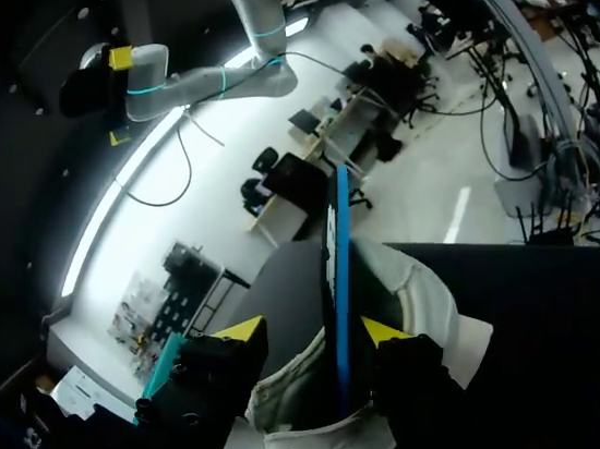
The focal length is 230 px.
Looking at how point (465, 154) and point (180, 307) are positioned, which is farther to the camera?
point (180, 307)

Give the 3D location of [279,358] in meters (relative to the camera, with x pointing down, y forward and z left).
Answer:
(0.212, 0.322, 0.035)

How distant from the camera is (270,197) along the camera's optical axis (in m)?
2.904

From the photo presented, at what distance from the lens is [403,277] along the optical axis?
115 millimetres

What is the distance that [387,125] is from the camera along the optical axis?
3350mm

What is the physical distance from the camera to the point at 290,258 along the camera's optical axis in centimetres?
60.3

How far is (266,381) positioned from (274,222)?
301.7cm

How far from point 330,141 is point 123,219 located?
3043 millimetres

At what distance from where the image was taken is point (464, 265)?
167mm

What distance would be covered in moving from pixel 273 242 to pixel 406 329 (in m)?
2.895

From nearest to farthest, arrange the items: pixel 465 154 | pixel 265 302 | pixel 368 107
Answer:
1. pixel 265 302
2. pixel 465 154
3. pixel 368 107

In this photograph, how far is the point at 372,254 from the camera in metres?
0.127

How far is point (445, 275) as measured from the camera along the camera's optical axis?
0.592 feet

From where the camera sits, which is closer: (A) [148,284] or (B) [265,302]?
(B) [265,302]

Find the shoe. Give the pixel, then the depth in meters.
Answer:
(427, 308), 0.106 meters

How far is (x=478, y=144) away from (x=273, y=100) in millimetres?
2987

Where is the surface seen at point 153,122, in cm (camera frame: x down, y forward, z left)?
(-128.5, 225.9, 185.6)

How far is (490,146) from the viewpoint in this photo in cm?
112.3
